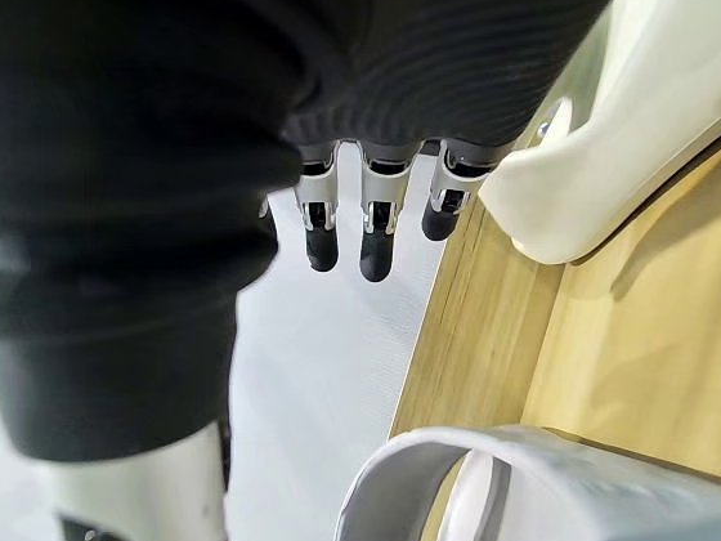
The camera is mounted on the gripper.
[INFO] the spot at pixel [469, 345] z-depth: 10.4 in
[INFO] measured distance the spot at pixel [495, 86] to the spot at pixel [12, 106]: 2.6 in
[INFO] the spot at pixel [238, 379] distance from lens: 14.2 in
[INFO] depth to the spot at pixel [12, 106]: 1.4 in
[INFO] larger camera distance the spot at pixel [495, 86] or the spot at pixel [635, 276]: the spot at pixel [635, 276]
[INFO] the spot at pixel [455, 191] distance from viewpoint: 5.3 in
